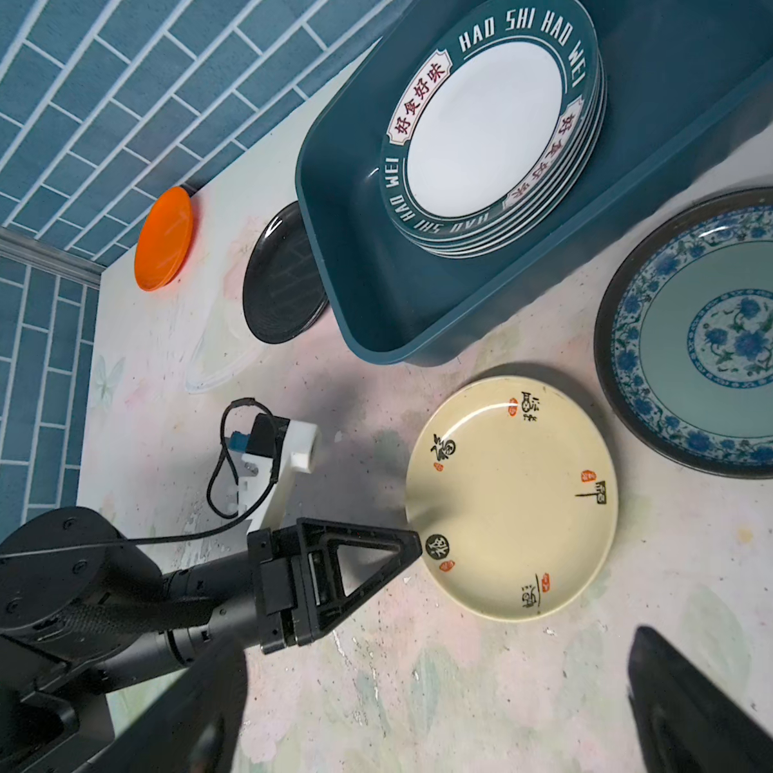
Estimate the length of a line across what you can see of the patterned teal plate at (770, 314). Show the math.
Physical size ~ 14.8 cm
Edges: (770, 188), (770, 477)
Apparent size = 477 - 188 = 289 px
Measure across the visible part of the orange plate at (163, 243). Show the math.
Physical size ~ 15.0 cm
Edges: (148, 290), (182, 188)
Apparent size = sqrt((182 - 148)**2 + (290 - 188)**2) = 108 px
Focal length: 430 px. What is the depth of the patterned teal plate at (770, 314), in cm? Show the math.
Depth = focal length * physical size / apparent size = 430 * 14.8 / 289 = 22.0 cm
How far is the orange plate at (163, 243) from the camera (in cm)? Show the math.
Depth = focal length * physical size / apparent size = 430 * 15.0 / 108 = 59.7 cm
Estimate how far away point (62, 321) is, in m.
0.78
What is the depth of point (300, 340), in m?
0.46
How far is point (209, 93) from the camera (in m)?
0.55
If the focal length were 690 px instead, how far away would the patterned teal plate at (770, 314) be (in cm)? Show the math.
Depth = focal length * physical size / apparent size = 690 * 14.8 / 289 = 35.3 cm
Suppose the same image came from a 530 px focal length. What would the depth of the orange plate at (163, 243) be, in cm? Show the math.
Depth = focal length * physical size / apparent size = 530 * 15.0 / 108 = 73.6 cm
